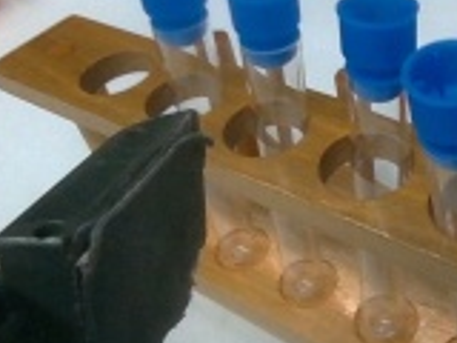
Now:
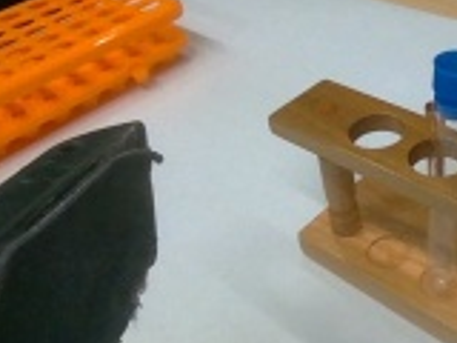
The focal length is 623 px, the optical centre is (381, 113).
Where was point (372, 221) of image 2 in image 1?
hidden
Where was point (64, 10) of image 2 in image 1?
out of view
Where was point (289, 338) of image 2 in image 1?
hidden
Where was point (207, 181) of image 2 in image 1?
out of view
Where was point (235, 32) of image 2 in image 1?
out of view
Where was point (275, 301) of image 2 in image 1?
hidden
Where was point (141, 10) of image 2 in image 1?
out of view
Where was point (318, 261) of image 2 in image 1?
hidden
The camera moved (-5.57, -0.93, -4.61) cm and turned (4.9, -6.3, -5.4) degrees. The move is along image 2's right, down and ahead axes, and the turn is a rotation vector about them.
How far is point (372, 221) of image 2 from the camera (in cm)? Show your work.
Match in image 1: hidden, so can't triangulate
Depth ~ 29.9 cm
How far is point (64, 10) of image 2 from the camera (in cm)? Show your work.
Match in image 1: out of view, so can't triangulate
Depth ~ 46.7 cm
